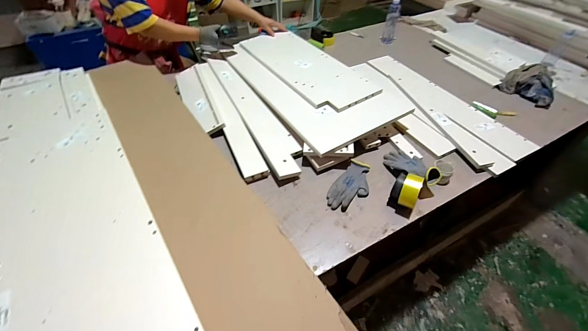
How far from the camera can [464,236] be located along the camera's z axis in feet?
4.767

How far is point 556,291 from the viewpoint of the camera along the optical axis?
4.276 ft

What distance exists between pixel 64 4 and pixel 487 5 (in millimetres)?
2892

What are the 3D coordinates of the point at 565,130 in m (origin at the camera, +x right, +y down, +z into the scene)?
(1.084, -0.141, 1.070)

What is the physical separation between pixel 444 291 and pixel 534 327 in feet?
1.213

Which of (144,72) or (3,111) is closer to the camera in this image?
(3,111)

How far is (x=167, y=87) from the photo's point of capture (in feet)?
3.749

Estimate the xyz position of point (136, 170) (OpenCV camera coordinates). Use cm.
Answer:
(-42.4, 1.3, 72.2)

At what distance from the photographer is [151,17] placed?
107.5 centimetres

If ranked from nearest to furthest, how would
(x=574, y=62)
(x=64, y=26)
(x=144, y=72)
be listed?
1. (x=144, y=72)
2. (x=574, y=62)
3. (x=64, y=26)

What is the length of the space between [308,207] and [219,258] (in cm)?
30.0

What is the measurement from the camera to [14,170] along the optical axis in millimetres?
693

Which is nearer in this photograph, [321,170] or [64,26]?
[321,170]

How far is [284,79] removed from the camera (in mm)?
1122

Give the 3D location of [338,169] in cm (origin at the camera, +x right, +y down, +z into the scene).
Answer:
(15.0, 1.5, 89.6)

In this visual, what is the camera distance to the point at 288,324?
21.68 inches

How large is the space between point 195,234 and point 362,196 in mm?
487

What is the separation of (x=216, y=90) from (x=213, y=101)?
79mm

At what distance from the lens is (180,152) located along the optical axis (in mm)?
822

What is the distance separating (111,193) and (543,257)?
1960 mm

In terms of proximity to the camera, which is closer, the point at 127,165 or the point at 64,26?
the point at 127,165

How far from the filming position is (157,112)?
3.191 feet

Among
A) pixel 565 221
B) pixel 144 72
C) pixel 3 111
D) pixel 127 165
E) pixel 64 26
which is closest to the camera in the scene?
pixel 127 165
